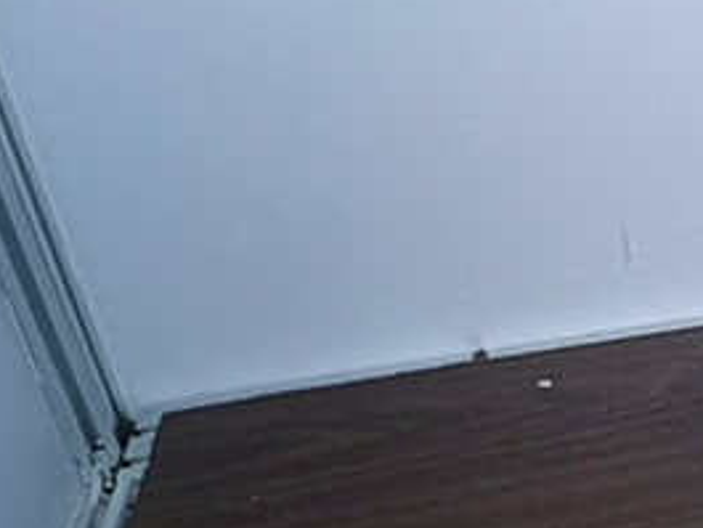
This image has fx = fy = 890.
Say how far pixel (685, 378) is from pixel (391, 248). In cm, please. Reply in plain English.
Straight-line distance, pixel (685, 378) to pixel (391, 248): 16.5 cm.
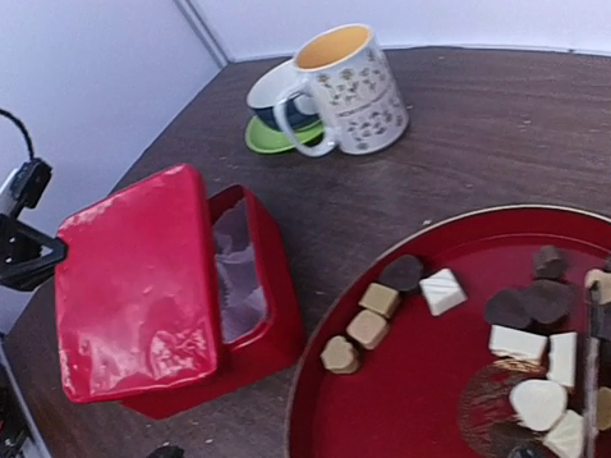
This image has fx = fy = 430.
Say how far pixel (81, 169) is from pixel (399, 412). In cm, please. Reply in plain English.
Straight-line distance, pixel (81, 169) to pixel (399, 412): 71.3 cm.
